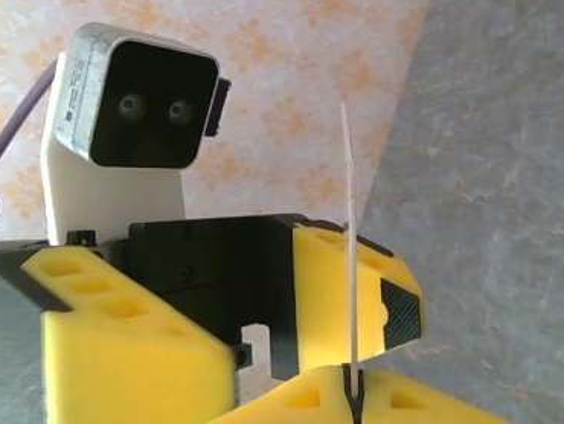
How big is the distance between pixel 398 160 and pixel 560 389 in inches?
12.18

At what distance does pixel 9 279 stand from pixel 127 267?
0.217ft

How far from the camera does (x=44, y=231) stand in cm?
66.9

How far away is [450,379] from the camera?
434 mm

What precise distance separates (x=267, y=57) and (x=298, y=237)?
0.475m

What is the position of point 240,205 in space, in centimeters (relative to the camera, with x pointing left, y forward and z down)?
(4.7, 71.4, -0.9)

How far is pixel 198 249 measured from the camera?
0.218 m

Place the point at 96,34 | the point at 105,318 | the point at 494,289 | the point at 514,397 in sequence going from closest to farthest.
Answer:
the point at 105,318 < the point at 96,34 < the point at 514,397 < the point at 494,289

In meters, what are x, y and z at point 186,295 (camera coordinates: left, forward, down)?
(0.033, 0.217, 0.029)

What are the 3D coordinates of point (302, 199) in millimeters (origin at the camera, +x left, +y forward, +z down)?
(-26, 722, -16)

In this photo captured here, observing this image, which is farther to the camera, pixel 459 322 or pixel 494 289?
pixel 459 322

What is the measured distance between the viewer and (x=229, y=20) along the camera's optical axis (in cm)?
64.1

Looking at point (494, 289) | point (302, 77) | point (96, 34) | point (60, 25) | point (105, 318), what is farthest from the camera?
point (302, 77)

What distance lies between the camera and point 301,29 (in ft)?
2.147

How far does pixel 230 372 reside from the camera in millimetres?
129

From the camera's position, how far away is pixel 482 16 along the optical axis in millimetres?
475

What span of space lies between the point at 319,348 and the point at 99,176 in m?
0.096

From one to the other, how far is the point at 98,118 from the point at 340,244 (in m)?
0.090

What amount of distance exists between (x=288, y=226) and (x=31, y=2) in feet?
1.653

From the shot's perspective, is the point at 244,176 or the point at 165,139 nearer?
the point at 165,139

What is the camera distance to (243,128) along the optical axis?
0.684 m

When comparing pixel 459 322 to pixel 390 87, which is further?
pixel 390 87

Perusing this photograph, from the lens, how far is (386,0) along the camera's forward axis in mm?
655
